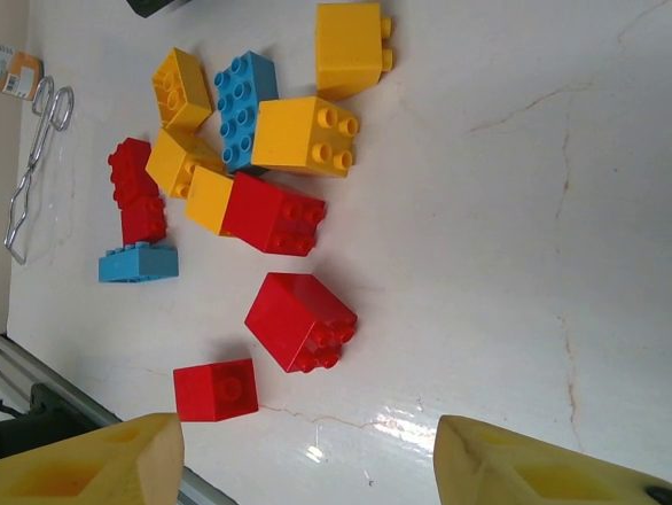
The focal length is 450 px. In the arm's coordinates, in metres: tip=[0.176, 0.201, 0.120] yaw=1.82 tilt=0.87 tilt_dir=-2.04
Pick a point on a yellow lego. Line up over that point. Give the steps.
Yellow lego: pixel (303, 137)
Where the gripper would land: (497, 374)
Offset right in the picture ≈ -0.073 m
Offset up in the picture ≈ 0.103 m
Picture right, in the arm's axes = (cos(yaw), sin(yaw)) = (cos(1.82), sin(1.82)) = (-0.247, 0.969)
Picture up, in the arm's axes = (-sin(yaw), cos(yaw)) = (-0.969, -0.247)
Move = offset right × picture right + offset up × picture up = -0.073 × (-0.247, 0.969) + 0.103 × (-0.969, -0.247) = (-0.082, -0.096) m
Target = tip + move = (0.176, 0.201) + (-0.082, -0.096) = (0.094, 0.105) m
Length of the move = √((-0.082)² + (-0.096)²) = 0.126 m
Lined up to begin with (within 0.02 m)? 0.126 ≥ 0.02, so no
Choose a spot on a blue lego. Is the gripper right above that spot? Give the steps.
Blue lego: pixel (138, 263)
Where the gripper would land: (497, 374)
Offset right in the picture ≈ -0.228 m
Offset up in the picture ≈ 0.054 m
Picture right, in the arm's axes = (cos(yaw), sin(yaw)) = (cos(1.82), sin(1.82)) = (-0.247, 0.969)
Picture up, in the arm's axes = (-sin(yaw), cos(yaw)) = (-0.969, -0.247)
Move = offset right × picture right + offset up × picture up = -0.228 × (-0.247, 0.969) + 0.054 × (-0.969, -0.247) = (0.004, -0.234) m
Target = tip + move = (0.176, 0.201) + (0.004, -0.234) = (0.180, -0.033) m
Length of the move = √(0.004² + (-0.234)²) = 0.234 m
Lined up (within 0.02 m)? 0.234 ≥ 0.02, so no
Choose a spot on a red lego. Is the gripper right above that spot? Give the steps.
Red lego: pixel (298, 320)
Where the gripper would land: (497, 374)
Offset right in the picture ≈ -0.077 m
Offset up in the picture ≈ 0.019 m
Picture right, in the arm's axes = (cos(yaw), sin(yaw)) = (cos(1.82), sin(1.82)) = (-0.247, 0.969)
Picture up, in the arm's axes = (-sin(yaw), cos(yaw)) = (-0.969, -0.247)
Move = offset right × picture right + offset up × picture up = -0.077 × (-0.247, 0.969) + 0.019 × (-0.969, -0.247) = (0.001, -0.079) m
Target = tip + move = (0.176, 0.201) + (0.001, -0.079) = (0.177, 0.122) m
Length of the move = √(0.001² + (-0.079)²) = 0.079 m
Lined up (within 0.02 m)? 0.079 ≥ 0.02, so no
